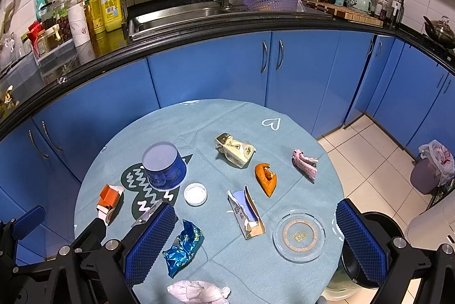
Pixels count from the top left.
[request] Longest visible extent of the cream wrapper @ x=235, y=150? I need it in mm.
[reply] 75 mm
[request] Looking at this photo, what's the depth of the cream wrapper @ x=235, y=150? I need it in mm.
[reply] 371 mm
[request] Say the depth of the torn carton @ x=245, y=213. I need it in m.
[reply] 0.293 m
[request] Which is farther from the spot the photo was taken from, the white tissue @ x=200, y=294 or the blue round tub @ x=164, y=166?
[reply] the blue round tub
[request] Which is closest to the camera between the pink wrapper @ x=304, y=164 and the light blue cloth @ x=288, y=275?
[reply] the light blue cloth
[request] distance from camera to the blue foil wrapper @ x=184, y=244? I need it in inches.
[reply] 9.9 in
